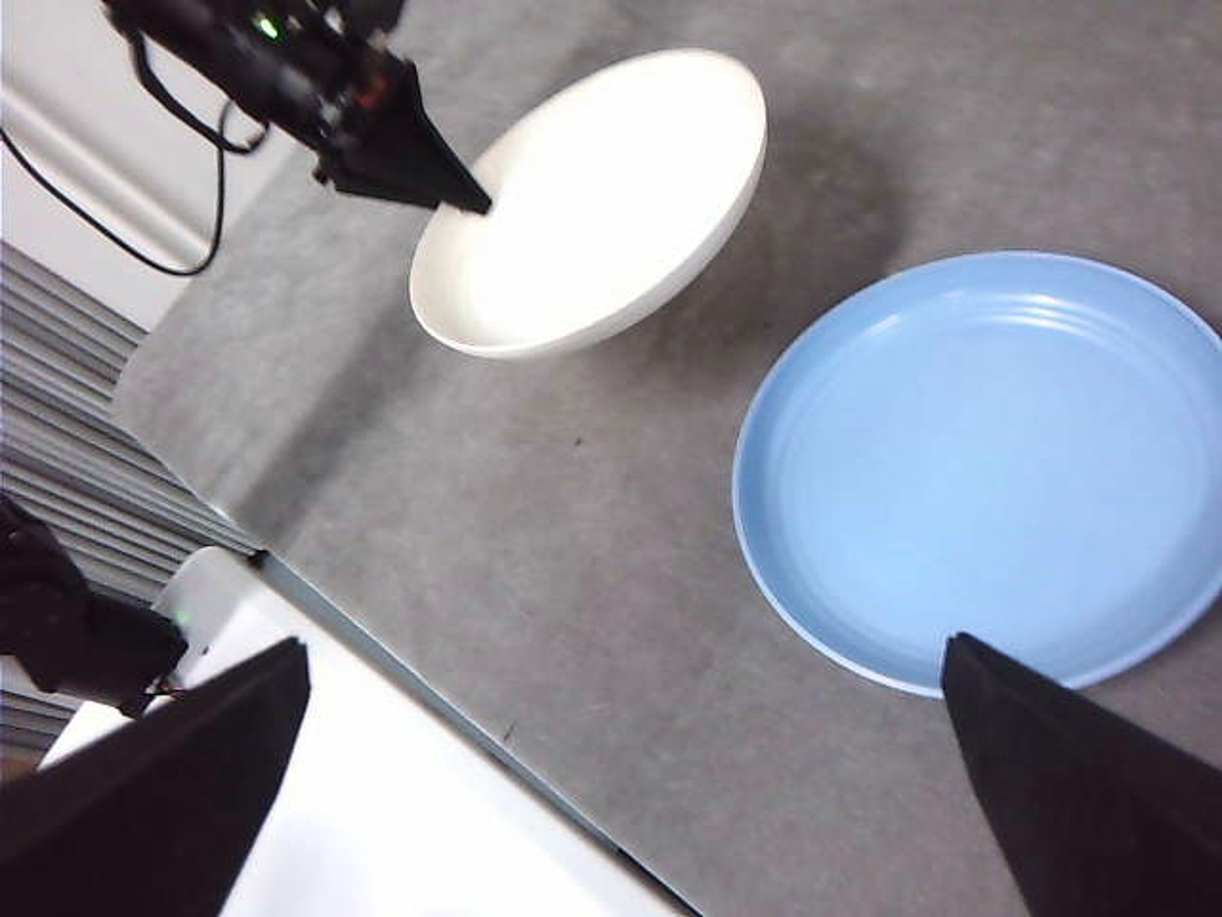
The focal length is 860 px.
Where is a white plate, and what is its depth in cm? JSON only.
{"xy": [621, 182], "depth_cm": 44.6}
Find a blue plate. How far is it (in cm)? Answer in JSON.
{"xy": [982, 449], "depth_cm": 36.7}
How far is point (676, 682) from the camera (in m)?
0.392
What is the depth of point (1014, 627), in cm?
33.2
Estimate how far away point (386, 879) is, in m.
0.418
